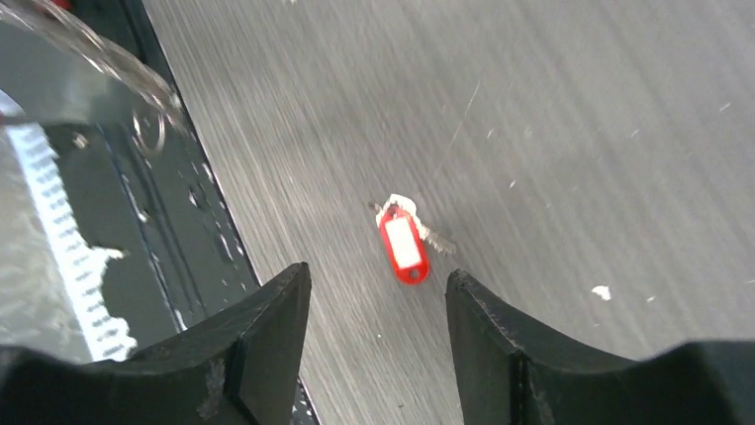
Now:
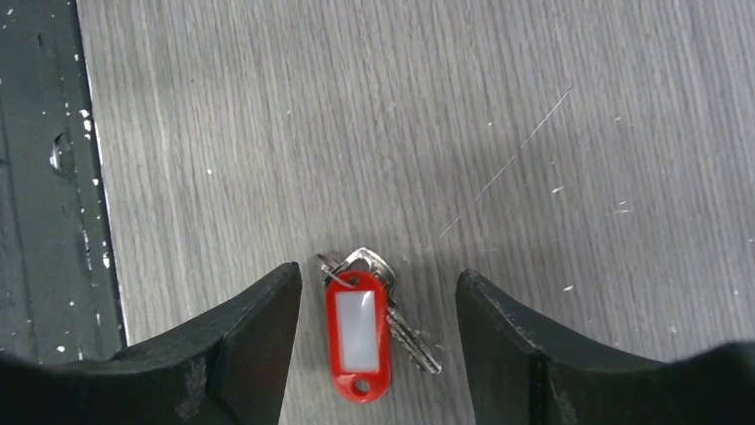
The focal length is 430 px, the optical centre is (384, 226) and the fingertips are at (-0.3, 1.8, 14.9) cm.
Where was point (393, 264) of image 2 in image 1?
[413, 198]
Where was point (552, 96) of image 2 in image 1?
[473, 84]
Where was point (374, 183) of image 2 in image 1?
[389, 157]
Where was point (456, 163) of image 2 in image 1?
[431, 134]
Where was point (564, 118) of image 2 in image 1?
[483, 93]
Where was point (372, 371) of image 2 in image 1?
[417, 263]
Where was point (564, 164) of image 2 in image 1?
[491, 118]
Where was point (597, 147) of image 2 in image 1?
[505, 105]
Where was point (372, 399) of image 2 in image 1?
[422, 281]
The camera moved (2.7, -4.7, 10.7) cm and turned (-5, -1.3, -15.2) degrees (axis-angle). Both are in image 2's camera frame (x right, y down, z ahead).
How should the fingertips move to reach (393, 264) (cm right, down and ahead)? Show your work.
Same point in image 1: (413, 198)
Lens distortion: small
Without the rotation = (413, 198) rotated by (5, 1.3, 15.2) degrees = (434, 170)
Parallax in y = 170 - 264 = -94 px
Pixels from centre = 170 - 226 = -56 px
Depth = (focal length · move down - pixels from centre · move ahead) / parallax = (430 · (-4.7) - (-56) · 10.7) / (-94) = (-2021 - (-599.2)) / (-94) = -1421.8 / (-94) = 15.1 cm
Right of the camera = (x - centre x) · depth / focal length = (393 - 384) · 15.1 / 430 = 0.3 cm
Down from the camera = (y - centre y) · depth / focal length = (264 - 226) · 15.1 / 430 = 1.3 cm
Offset = (right, down, depth) - fingertips = (0.3, 1.3, 15.1) - (-0.3, 1.8, 14.9) = (0.6, -0.5, 0.2) cm
If I closed now, would that point be between the fingertips? yes
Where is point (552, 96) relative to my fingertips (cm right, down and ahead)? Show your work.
Same point in image 1: (473, 84)
Lens distortion: small
Without the rotation = (473, 84) rotated by (5, 1.3, 15.2) degrees = (527, 72)
Parallax in x = 527 - 552 = -25 px
Pixels from centre = 527 - 384 = 143 px
Depth = (focal length · move right - pixels from centre · move ahead) / parallax = (430 · 2.7 - 143 · 10.7) / (-25) = (1161 - 1530.1) / (-25) = -369.1 / (-25) = 14.8 cm
Right of the camera = (x - centre x) · depth / focal length = (552 - 384) · 14.8 / 430 = 5.8 cm
Down from the camera = (y - centre y) · depth / focal length = (96 - 226) · 14.8 / 430 = -4.5 cm
Offset = (right, down, depth) - fingertips = (5.8, -4.5, 14.8) - (-0.3, 1.8, 14.9) = (6.1, -6.3, -0.1) cm
If I closed now, would that point be between the fingertips? no
